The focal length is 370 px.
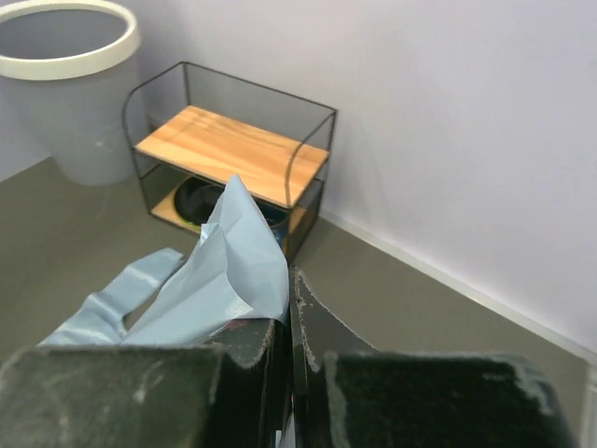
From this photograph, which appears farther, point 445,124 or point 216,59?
point 216,59

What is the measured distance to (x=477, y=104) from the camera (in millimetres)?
493

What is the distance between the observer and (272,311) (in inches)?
3.88

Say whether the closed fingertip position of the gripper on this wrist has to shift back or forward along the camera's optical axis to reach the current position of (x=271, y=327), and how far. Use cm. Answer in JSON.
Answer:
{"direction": "back", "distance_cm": 6.1}

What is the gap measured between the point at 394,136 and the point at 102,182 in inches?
23.41

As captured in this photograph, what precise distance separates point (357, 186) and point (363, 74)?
0.21m

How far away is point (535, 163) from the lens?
0.50 metres

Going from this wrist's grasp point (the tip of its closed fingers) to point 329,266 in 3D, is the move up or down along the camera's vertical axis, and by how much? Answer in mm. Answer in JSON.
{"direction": "down", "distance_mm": 53}

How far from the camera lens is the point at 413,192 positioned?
63.9 centimetres

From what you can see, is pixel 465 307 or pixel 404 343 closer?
pixel 404 343

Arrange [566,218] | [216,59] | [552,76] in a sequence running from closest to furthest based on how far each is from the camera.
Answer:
[552,76]
[566,218]
[216,59]

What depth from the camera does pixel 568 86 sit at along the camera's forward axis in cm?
42.5

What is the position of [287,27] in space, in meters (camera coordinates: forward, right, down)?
(0.584, -0.017, -0.321)

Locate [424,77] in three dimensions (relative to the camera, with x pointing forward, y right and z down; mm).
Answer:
(512, 178, -210)

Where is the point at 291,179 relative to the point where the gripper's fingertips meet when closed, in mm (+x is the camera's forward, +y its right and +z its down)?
(425, -7, -94)

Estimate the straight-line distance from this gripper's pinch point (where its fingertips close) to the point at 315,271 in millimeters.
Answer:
527

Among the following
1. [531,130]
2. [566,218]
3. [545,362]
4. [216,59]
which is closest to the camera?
[531,130]

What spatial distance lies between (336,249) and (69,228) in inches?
20.03

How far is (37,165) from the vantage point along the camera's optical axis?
78.8 centimetres

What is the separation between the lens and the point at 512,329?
62.5 cm

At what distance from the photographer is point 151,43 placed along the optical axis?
78.7 cm

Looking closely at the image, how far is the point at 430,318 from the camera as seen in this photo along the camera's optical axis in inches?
24.63

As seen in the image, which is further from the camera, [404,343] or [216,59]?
[216,59]

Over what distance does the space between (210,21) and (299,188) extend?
0.37 metres

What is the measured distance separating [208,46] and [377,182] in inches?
16.47

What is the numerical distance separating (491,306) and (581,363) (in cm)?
15.7

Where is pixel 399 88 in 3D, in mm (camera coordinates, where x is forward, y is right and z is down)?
(541, 151, -207)
